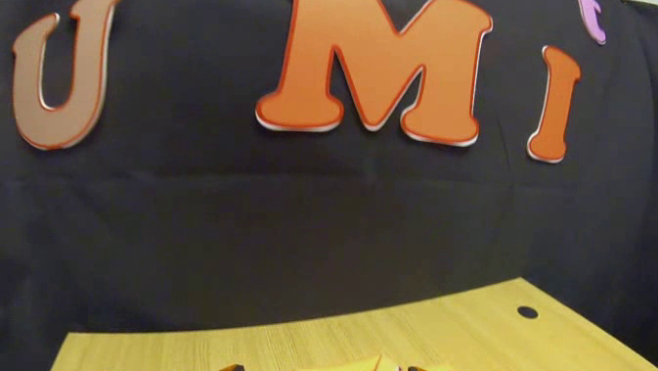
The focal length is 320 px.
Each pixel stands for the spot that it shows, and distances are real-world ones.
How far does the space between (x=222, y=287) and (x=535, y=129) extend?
0.709 m

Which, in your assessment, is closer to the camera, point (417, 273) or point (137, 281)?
point (137, 281)

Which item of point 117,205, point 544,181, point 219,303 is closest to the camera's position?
point 117,205

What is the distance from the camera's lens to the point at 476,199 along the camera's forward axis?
56.8 cm

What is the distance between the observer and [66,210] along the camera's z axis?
37.6 cm

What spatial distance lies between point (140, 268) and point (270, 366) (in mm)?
284

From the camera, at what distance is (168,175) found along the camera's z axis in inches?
16.28

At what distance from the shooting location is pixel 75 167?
0.366m

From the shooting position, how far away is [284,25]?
0.389 metres

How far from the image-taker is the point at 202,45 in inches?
14.60

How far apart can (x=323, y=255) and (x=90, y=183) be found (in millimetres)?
412

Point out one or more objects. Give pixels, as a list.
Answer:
- wooden table (583, 363)

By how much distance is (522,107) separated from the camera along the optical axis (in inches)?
20.63

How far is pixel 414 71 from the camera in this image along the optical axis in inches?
17.79

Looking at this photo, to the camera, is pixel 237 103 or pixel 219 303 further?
pixel 219 303

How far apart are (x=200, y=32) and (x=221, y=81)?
0.093 meters

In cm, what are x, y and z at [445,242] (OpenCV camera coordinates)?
(23.4, 12.2, 58.5)

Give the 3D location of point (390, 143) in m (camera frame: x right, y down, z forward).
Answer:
(0.096, -0.077, 0.483)
